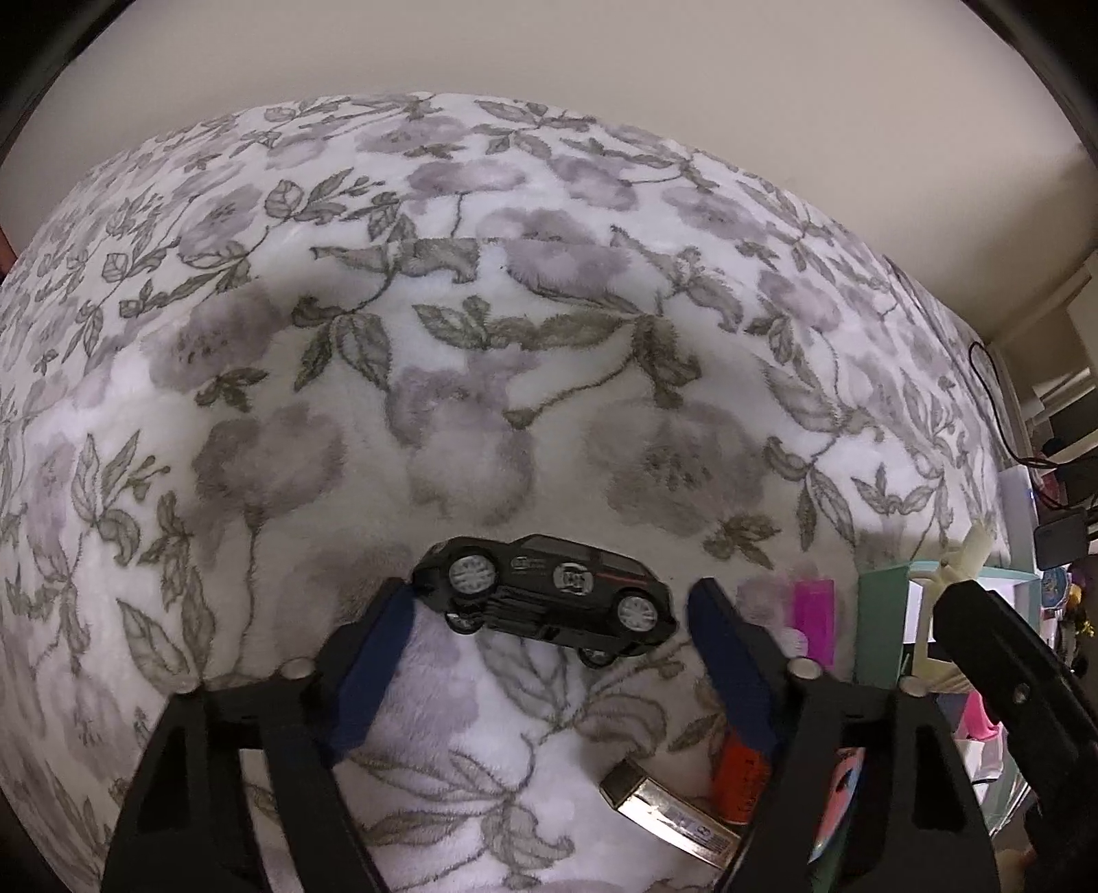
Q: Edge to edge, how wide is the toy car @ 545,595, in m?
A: About 0.030 m
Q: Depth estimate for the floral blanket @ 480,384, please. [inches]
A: About 6.0 in
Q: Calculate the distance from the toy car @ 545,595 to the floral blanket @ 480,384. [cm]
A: About 8.3 cm
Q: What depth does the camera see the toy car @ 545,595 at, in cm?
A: About 10.3 cm
